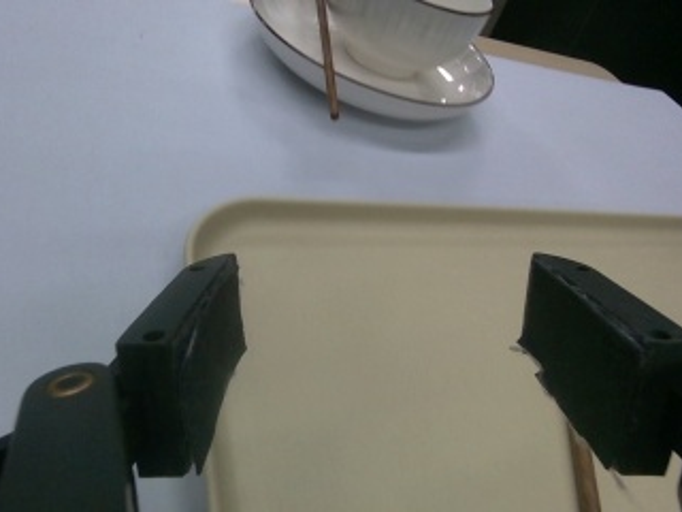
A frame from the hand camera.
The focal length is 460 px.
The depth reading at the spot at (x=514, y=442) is 17.7 centimeters.
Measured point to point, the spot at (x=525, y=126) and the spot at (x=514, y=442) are 27.9 centimeters apart.
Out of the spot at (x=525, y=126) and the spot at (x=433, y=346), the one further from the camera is the spot at (x=525, y=126).
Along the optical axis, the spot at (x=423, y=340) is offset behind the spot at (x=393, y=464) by 3.8 centimeters.
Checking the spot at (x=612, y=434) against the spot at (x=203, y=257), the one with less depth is the spot at (x=612, y=434).
